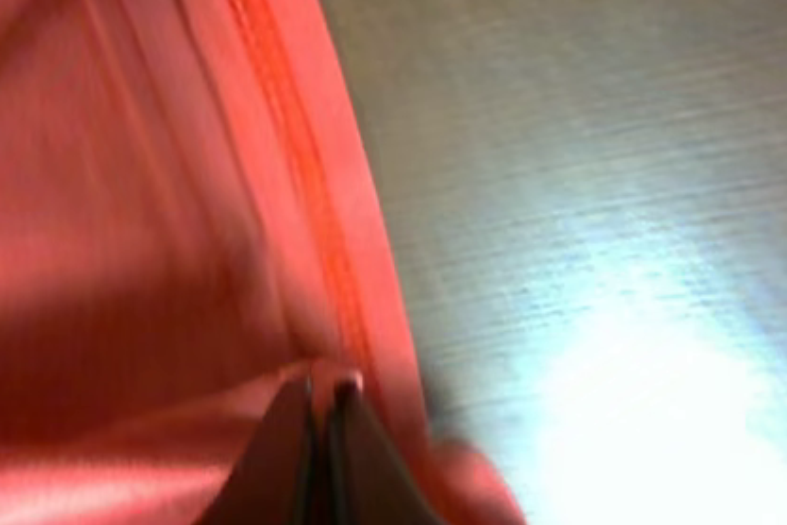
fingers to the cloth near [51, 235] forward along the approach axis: 30 millimeters
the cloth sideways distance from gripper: left by 51 millimeters
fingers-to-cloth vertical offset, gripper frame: up by 14 millimeters
